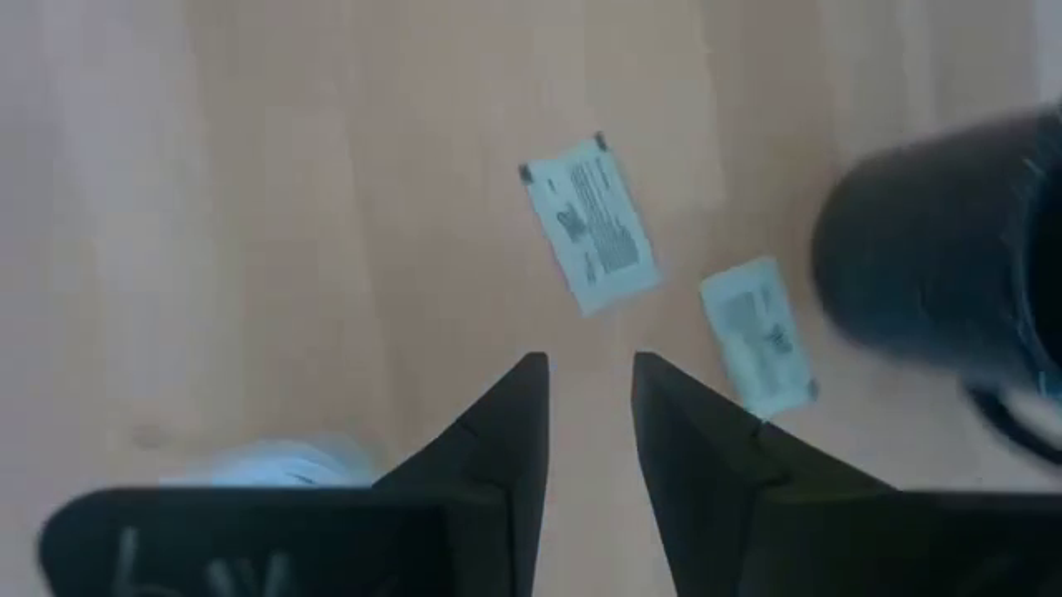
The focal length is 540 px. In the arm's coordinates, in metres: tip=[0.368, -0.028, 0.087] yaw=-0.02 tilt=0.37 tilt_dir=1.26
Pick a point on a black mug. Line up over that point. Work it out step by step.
Black mug: pixel (938, 229)
Where the gripper would land: (532, 346)
Offset right in the picture ~ 0.116 m
Offset up in the picture ~ 0.040 m
Picture right, in the arm's axes = (cos(yaw), sin(yaw)) = (cos(-0.02), sin(-0.02)) = (1.000, -0.020)
Picture up, in the arm's axes = (-sin(yaw), cos(yaw)) = (0.020, 1.000)
Move = offset right * picture right + offset up * picture up = 0.116 * (1.000, -0.020) + 0.040 * (0.020, 1.000) = (0.117, 0.038) m
Goal = tip + move = (0.368, -0.028) + (0.117, 0.038) = (0.485, 0.010) m
Length of the move = sqrt(0.117**2 + 0.038**2) = 0.123 m
Lined up before the move (within 0.02 m)? 0.123 >= 0.02, so no
